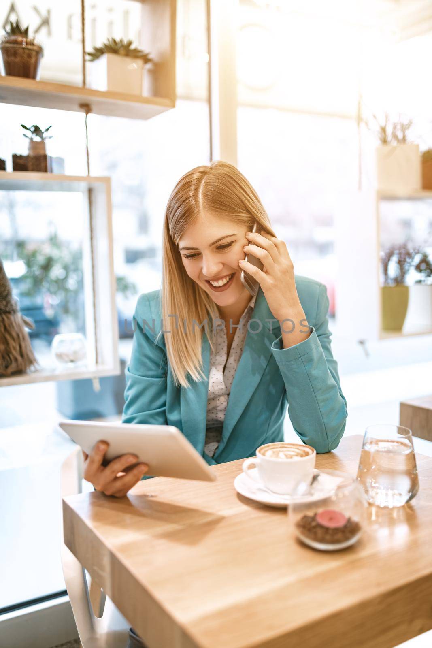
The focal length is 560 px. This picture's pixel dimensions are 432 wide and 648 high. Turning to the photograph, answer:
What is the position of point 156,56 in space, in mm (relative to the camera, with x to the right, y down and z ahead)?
(-199, -902, 1902)

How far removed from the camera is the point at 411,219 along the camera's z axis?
8.75 feet

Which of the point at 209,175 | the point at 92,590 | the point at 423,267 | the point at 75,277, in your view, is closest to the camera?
the point at 92,590

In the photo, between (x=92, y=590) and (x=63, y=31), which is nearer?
(x=92, y=590)

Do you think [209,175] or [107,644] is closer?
[107,644]

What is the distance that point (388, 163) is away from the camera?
8.00 ft

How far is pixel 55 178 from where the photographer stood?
1.69 m

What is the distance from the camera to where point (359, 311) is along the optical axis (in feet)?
8.08

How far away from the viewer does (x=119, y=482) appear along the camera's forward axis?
36.9 inches

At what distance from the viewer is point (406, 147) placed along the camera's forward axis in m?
2.45

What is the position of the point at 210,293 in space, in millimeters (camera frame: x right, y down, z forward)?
(-15, -78, 1454)

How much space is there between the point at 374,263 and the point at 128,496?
1.72 meters

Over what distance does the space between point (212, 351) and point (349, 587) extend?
0.89m

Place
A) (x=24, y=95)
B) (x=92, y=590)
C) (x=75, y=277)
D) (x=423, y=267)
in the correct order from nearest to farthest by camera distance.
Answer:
1. (x=92, y=590)
2. (x=24, y=95)
3. (x=75, y=277)
4. (x=423, y=267)

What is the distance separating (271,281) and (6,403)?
103cm

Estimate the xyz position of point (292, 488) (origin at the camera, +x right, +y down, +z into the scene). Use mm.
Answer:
(119, 254, 875)

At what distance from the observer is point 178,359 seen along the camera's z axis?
1396mm

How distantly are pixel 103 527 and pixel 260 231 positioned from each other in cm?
86

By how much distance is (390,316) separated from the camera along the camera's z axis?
246cm

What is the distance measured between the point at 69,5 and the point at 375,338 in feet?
5.61

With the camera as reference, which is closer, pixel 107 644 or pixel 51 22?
pixel 107 644

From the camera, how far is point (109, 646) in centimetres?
112

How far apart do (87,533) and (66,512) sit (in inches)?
4.5
